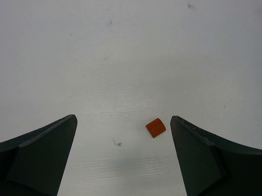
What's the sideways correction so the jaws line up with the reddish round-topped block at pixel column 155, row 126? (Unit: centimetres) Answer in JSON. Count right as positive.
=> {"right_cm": 5.5}
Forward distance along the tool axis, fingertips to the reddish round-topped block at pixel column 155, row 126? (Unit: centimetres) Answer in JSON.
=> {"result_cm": 7.3}
